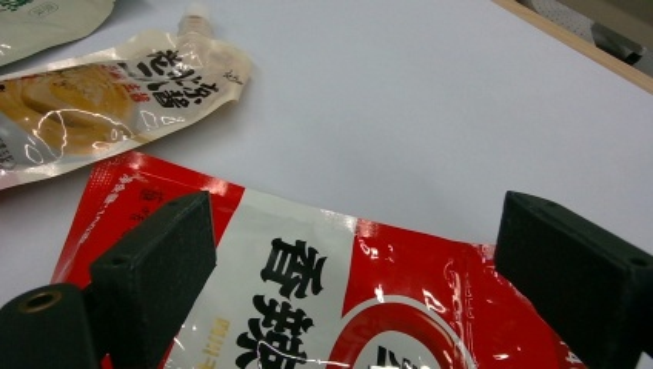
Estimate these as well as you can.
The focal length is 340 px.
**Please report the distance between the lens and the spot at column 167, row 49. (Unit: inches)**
8.2 inches

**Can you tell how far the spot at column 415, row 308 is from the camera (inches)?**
5.8 inches

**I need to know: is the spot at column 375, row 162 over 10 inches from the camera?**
no

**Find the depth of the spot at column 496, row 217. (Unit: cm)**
18.9 centimetres

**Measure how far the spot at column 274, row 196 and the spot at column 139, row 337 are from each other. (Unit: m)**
0.109 metres

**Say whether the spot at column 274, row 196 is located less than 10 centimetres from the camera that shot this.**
no

